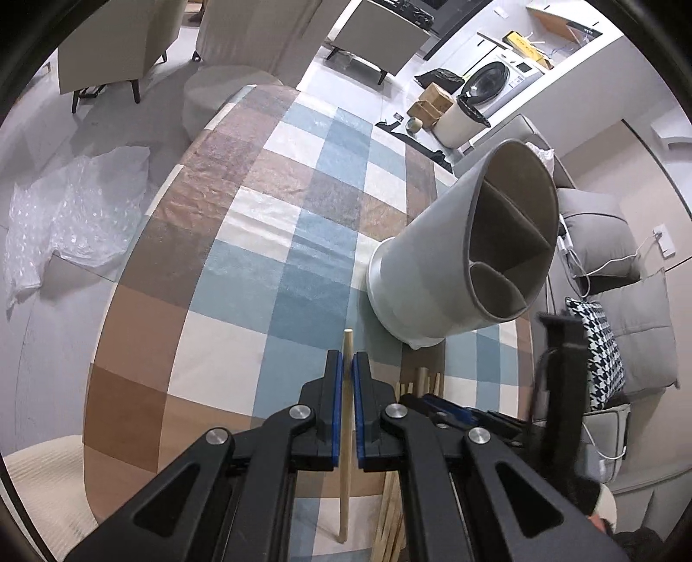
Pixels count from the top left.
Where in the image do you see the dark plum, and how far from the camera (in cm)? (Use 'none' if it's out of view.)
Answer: none
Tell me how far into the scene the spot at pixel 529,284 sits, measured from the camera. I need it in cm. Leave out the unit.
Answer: 18.8
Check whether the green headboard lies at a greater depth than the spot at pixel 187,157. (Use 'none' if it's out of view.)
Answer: none
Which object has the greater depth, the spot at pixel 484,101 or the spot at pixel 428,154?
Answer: spot at pixel 484,101
